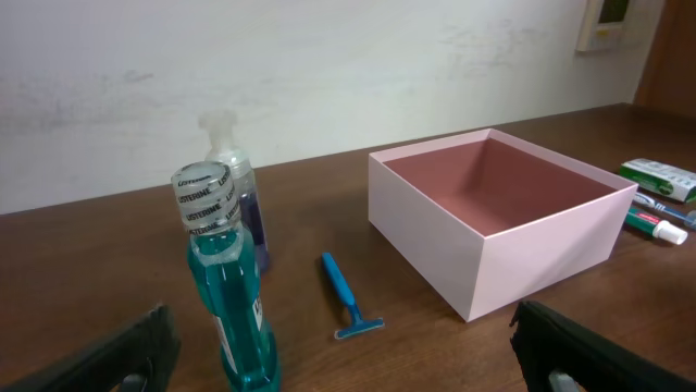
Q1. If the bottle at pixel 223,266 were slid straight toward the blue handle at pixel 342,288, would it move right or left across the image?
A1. right

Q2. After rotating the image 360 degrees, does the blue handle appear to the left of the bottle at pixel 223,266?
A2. no

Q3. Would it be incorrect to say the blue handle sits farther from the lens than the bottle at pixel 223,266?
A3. no

